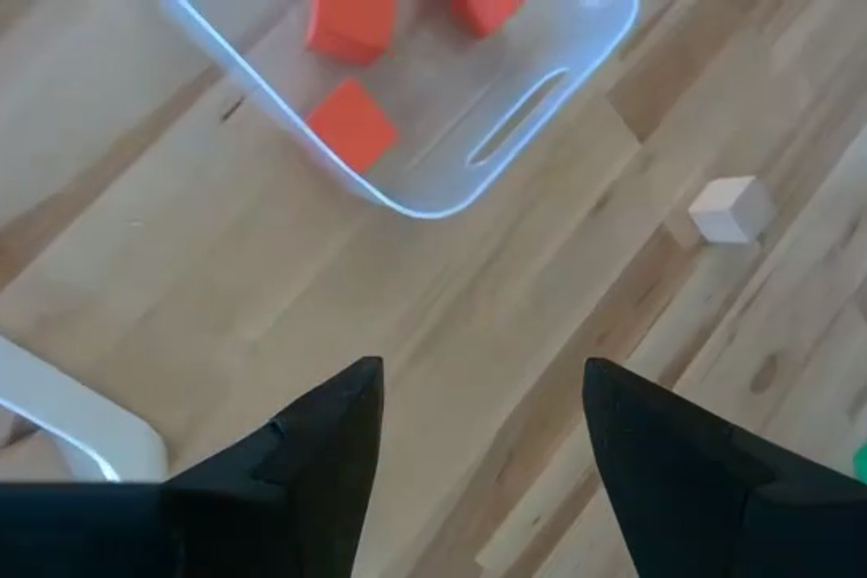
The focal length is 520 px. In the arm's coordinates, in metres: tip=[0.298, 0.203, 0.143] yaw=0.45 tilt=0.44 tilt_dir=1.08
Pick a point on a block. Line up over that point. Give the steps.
Block: at (732, 211)
Going straight down, the gripper lands at: (351, 305)
Offset right in the image: about 0.222 m
Offset up in the image: about 0.048 m
Image right, in the arm's axes = (cos(yaw), sin(yaw)) = (cos(0.45), sin(0.45)) = (0.900, 0.435)
Image up, in the arm's axes = (-sin(yaw), cos(yaw)) = (-0.435, 0.900)
Move = offset right * image right + offset up * image up = 0.222 * (0.900, 0.435) + 0.048 * (-0.435, 0.900) = (0.179, 0.140) m
Target = tip + move = (0.298, 0.203) + (0.179, 0.140) = (0.477, 0.343) m
Distance to move = sqrt(0.179^2 + 0.140^2) = 0.227 m
Lined up to begin with (within 0.02 m)? 0.227 >= 0.02, so no
